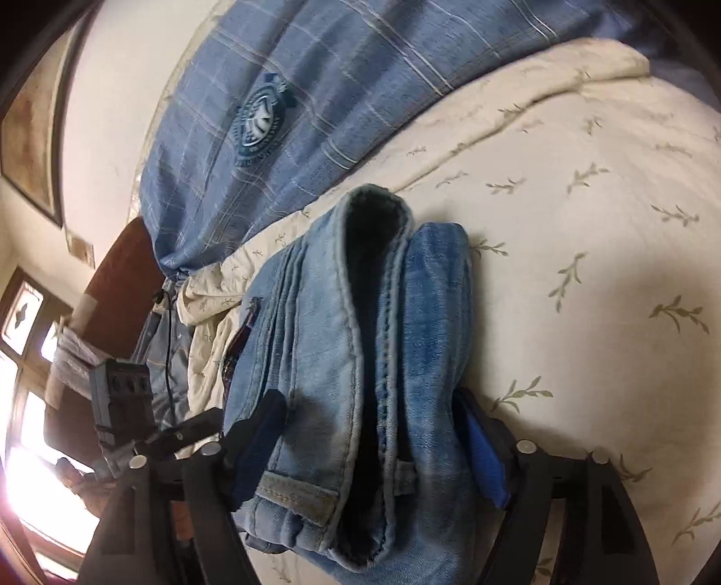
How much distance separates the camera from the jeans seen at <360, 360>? 107 millimeters
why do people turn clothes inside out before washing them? It helps protect the outer surface from fading and wear.
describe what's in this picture A gripper's two jaws are on either side of folded denim lying on a cream sheet with a leaf print, with plaid fabric behind it and bright windows off to the left.
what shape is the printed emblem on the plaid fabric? roughly round
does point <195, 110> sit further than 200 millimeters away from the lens yes
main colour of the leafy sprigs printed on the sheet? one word Green
